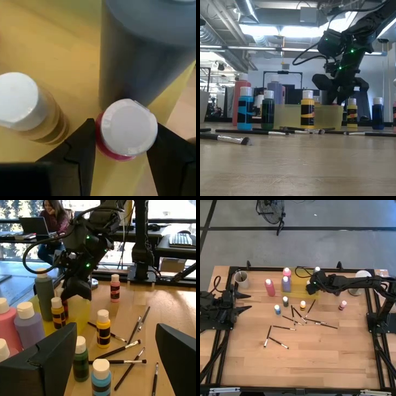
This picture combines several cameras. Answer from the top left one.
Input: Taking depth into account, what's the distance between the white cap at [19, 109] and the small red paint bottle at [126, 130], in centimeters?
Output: 5.1cm
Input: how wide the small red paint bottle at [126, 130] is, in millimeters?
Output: 27mm
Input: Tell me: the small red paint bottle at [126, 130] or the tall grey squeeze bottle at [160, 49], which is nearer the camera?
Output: the tall grey squeeze bottle
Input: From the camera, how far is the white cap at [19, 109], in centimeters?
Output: 8.3cm
